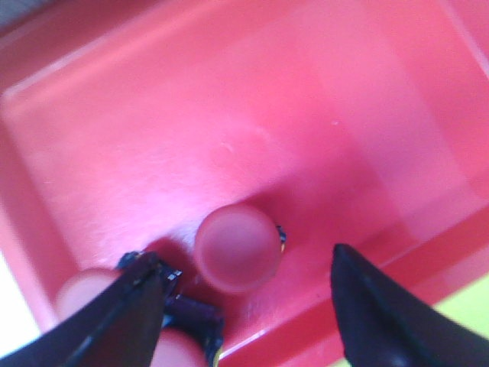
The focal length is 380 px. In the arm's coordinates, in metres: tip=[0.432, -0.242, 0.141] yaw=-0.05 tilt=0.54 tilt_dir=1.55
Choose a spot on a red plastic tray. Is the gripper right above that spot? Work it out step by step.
Red plastic tray: pixel (333, 115)
Spot straight below the gripper: (253, 269)
Error right in the picture: about 0.053 m
Error up in the picture: about 0.091 m
Picture right, in the arm's axes = (cos(yaw), sin(yaw)) = (cos(-0.05), sin(-0.05)) = (0.999, -0.050)
Picture up, in the arm's axes = (-sin(yaw), cos(yaw)) = (0.050, 0.999)
Move = error right * picture right + error up * picture up = 0.053 * (0.999, -0.050) + 0.091 * (0.050, 0.999) = (0.057, 0.088) m
Goal = tip + move = (0.432, -0.242) + (0.057, 0.088) = (0.489, -0.154) m
Distance to move = sqrt(0.057^2 + 0.088^2) = 0.105 m
Lined up (within 0.02 m)? 0.105 >= 0.02, so no
